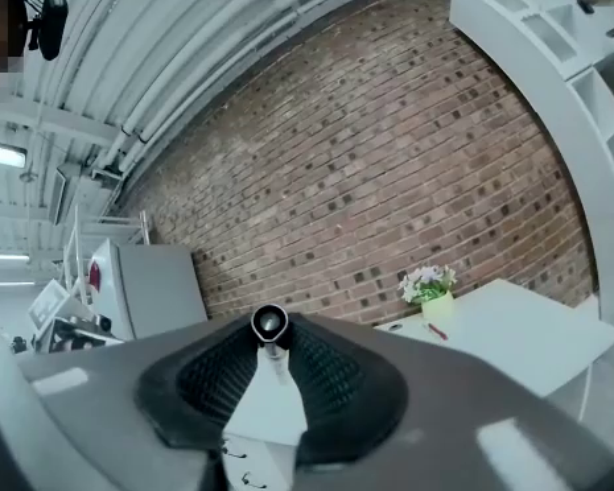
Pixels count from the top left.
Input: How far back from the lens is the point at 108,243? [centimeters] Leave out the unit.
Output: 69.1
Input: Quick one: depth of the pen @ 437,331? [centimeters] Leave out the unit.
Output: 57.8
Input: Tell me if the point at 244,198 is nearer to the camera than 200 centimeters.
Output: Yes
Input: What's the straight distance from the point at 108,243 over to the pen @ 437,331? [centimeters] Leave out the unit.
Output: 139.4
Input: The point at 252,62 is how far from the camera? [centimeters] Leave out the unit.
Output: 104.3
